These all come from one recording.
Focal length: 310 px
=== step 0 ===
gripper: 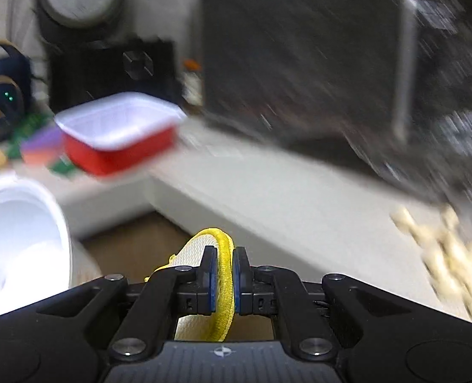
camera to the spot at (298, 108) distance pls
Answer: 0.425 metres.
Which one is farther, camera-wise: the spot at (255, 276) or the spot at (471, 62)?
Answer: The spot at (471, 62).
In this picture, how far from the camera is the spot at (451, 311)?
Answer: 0.188 metres.
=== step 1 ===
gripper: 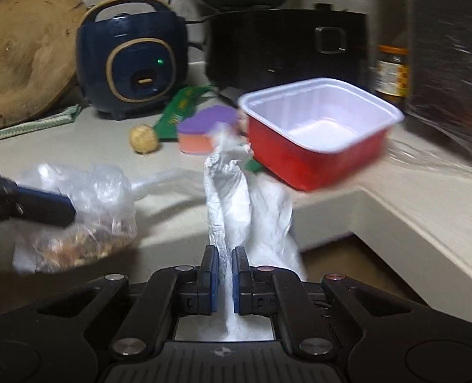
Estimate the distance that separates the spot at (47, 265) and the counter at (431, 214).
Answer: 0.311 metres.
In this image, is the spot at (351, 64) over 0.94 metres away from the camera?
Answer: No.
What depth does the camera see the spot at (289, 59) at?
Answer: 0.438 metres.
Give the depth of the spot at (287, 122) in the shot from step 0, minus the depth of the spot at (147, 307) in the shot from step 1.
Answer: 0.379 metres.
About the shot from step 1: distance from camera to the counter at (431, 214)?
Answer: 0.246 metres.
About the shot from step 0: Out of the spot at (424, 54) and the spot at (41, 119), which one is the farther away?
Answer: The spot at (41, 119).
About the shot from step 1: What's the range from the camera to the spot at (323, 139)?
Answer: 0.390 metres.
